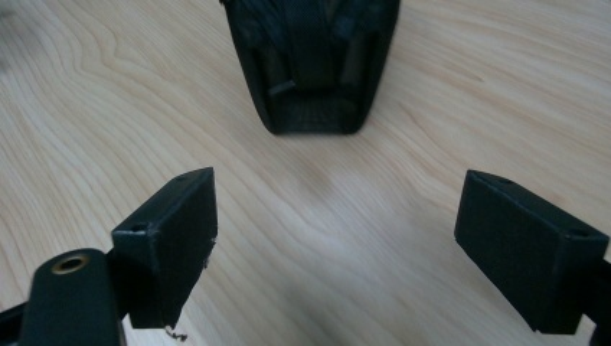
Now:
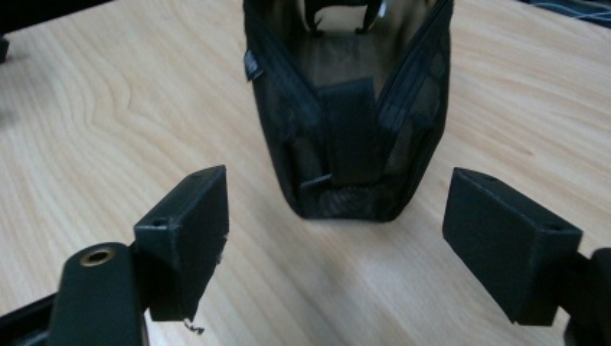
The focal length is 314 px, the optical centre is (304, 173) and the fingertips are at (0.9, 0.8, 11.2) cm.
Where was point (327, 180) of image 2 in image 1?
[292, 87]
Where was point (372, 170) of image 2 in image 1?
[328, 72]
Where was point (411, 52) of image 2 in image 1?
out of view
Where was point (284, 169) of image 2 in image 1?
[254, 77]
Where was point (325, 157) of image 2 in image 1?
[288, 64]
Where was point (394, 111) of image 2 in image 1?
[346, 22]
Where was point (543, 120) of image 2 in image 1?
[496, 53]
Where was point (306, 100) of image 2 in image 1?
[269, 12]
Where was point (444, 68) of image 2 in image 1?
out of view
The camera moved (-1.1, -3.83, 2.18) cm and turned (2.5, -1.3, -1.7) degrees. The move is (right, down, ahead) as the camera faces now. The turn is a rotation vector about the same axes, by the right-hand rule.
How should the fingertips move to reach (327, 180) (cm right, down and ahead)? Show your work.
Same point in image 1: (292, 87)
Lens distortion: small
Without the rotation = (292, 87) rotated by (-2.5, 1.3, 1.7) degrees = (302, 101)
Parallax in y = 101 - 180 = -79 px
Pixels from centre = 101 - 173 = -72 px
Depth = (focal length * move down - pixels from centre * move ahead) / parallax = (314 * (-3.83) - (-72) * 2.18) / (-79) = (-1202.62 - (-156.96)) / (-79) = -1045.66 / (-79) = 13.2 cm
Right of the camera = (x - centre x) * depth / focal length = (327 - 304) * 13.2 / 314 = 1.0 cm
Down from the camera = (y - centre y) * depth / focal length = (180 - 173) * 13.2 / 314 = 0.3 cm
Offset = (right, down, depth) - fingertips = (1.0, 0.3, 13.2) - (0.9, 0.8, 11.2) = (0.1, -0.5, 2.0) cm
Between the fingers? no
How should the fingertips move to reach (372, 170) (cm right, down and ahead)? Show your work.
Same point in image 1: (328, 72)
Lens distortion: small
Without the rotation = (328, 72) rotated by (-2.5, 1.3, 1.7) degrees = (338, 88)
Parallax in y = 88 - 170 = -82 px
Pixels from centre = 88 - 173 = -85 px
Depth = (focal length * move down - pixels from centre * move ahead) / parallax = (314 * (-3.83) - (-85) * 2.18) / (-82) = (-1202.62 - (-185.3)) / (-82) = -1017.32 / (-82) = 12.4 cm
Right of the camera = (x - centre x) * depth / focal length = (372 - 304) * 12.4 / 314 = 2.7 cm
Down from the camera = (y - centre y) * depth / focal length = (170 - 173) * 12.4 / 314 = -0.1 cm
Offset = (right, down, depth) - fingertips = (2.7, -0.1, 12.4) - (0.9, 0.8, 11.2) = (1.8, -0.9, 1.2) cm
Between the fingers? maybe
